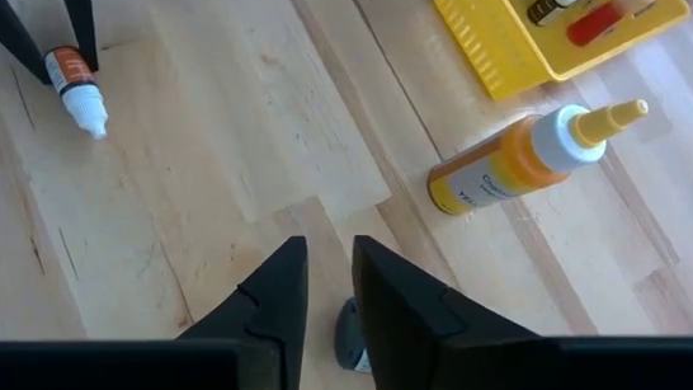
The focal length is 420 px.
If the camera were level and pointing due south, would the small white-capped bottle near (69, 73) be toward the west or east? -> East.
To set a sponge in the same half of the image as the small white-capped bottle near (69, 73), should the robot put it in the right or left half? -> Left.
